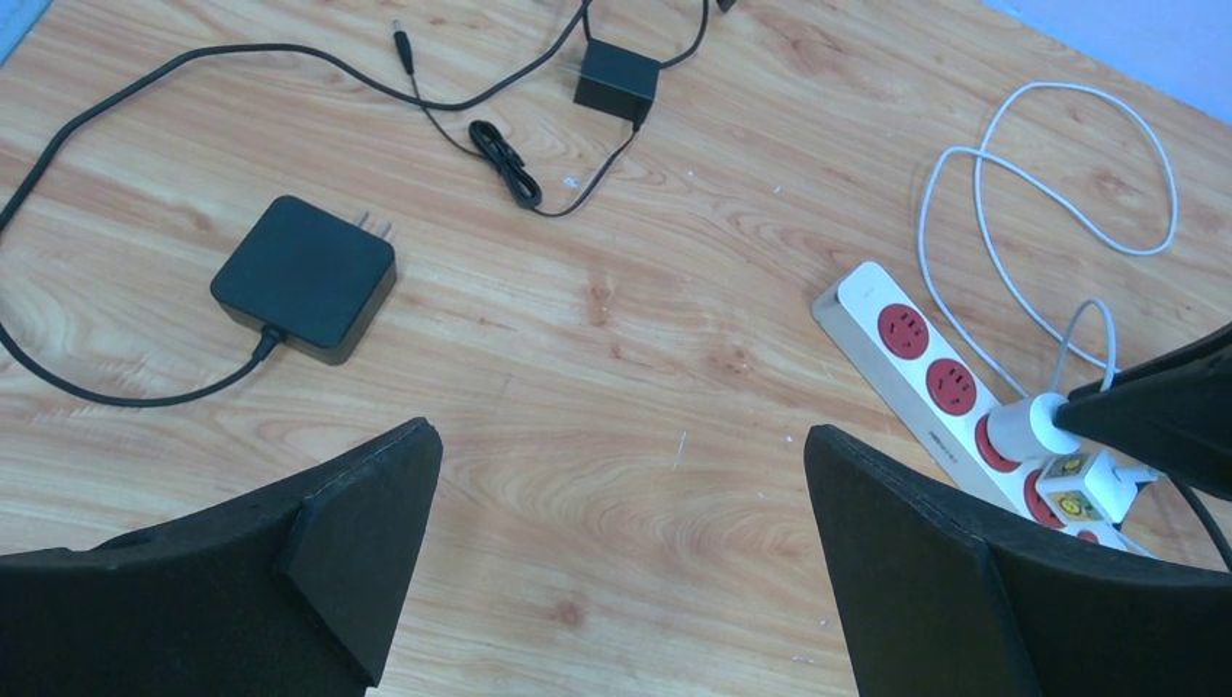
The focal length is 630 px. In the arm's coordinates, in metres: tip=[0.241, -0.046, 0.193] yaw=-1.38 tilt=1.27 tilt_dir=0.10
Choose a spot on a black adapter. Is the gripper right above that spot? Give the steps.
Black adapter: at (305, 278)
Spot straight below the gripper: (521, 521)
Gap right in the image ≈ -0.114 m
Gap up in the image ≈ 0.099 m
Image right, in the arm's axes = (cos(yaw), sin(yaw)) = (cos(-1.38), sin(-1.38)) = (0.190, -0.982)
Image up, in the arm's axes = (-sin(yaw), cos(yaw)) = (0.982, 0.190)
Move = gap right × image right + gap up × image up = -0.114 × (0.190, -0.982) + 0.099 × (0.982, 0.190) = (0.076, 0.131) m
Target = tip + move = (0.241, -0.046) + (0.076, 0.131) = (0.317, 0.085) m
Distance to move = √(0.076² + 0.131²) = 0.151 m
Lined up (within 0.02 m)? 0.151 ≥ 0.02, so no
